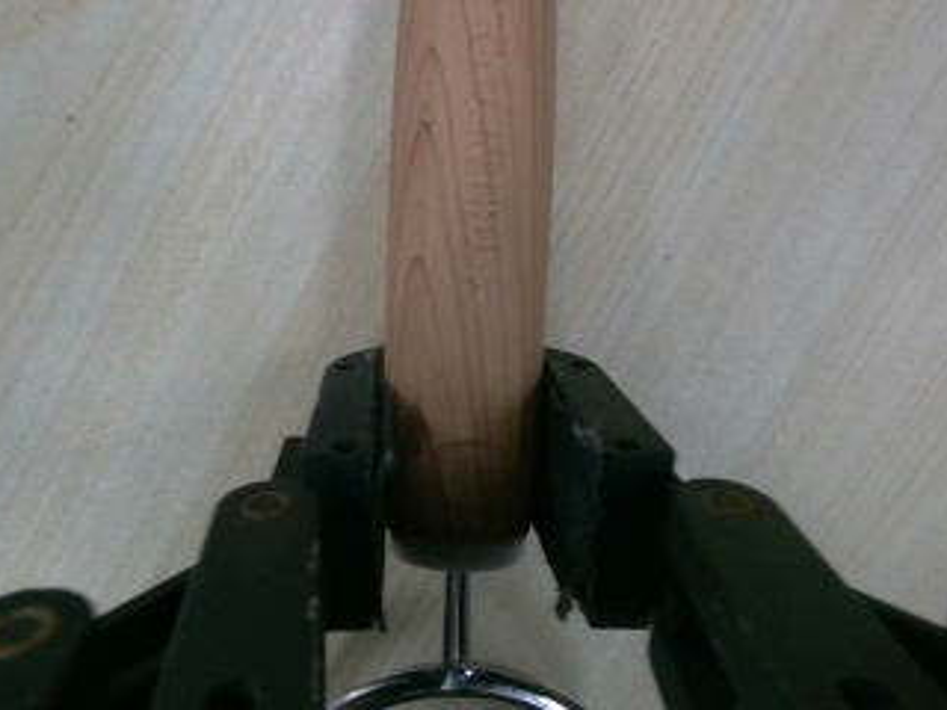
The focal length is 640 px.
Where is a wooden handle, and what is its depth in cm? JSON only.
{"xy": [472, 110], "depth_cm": 7.7}
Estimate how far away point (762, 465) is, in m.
0.116
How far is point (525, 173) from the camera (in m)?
0.078
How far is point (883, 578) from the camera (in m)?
0.119
